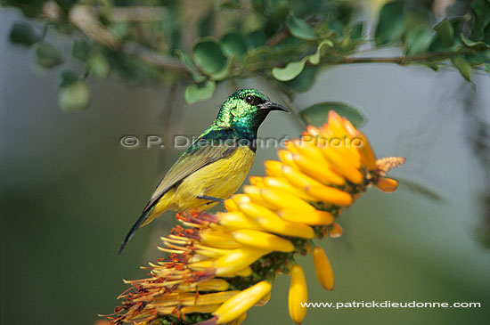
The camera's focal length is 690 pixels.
pixel column 291, row 244–the small bird at column 211, row 160 distance ... 0.064m.
the small bird distance from lens ... 0.295m.
direct distance pixel column 164, row 3–pixel column 387, row 14 ... 0.133m.
camera-to-pixel column 387, row 14 distance ... 0.292m.
